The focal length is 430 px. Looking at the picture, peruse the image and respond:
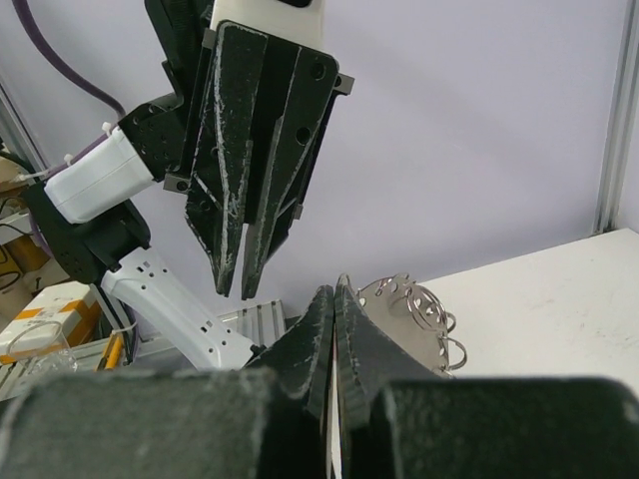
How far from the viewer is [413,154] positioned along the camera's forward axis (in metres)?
0.767

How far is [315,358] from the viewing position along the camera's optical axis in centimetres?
8.6

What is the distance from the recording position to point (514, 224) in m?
0.875

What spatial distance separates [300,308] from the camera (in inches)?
34.93

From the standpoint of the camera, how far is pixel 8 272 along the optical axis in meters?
2.534

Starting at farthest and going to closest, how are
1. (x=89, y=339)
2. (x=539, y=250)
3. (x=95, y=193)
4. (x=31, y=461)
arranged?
(x=89, y=339), (x=539, y=250), (x=95, y=193), (x=31, y=461)

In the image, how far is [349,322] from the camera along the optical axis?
0.351 ft

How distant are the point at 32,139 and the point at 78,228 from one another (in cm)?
28.3

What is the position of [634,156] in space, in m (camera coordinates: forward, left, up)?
(0.800, -0.610, 0.161)

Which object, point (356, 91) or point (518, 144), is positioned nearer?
point (356, 91)

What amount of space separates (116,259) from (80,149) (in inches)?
10.76

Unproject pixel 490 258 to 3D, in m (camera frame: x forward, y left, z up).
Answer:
(0.907, -0.368, -0.042)

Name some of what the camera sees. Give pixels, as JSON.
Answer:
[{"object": "keyring", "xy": [405, 300]}]

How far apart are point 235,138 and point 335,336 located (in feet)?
0.427

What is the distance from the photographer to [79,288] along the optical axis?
135.9 cm

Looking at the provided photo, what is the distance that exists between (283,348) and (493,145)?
79.2 cm

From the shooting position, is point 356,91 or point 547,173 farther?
point 547,173

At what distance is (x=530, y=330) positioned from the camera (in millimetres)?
676
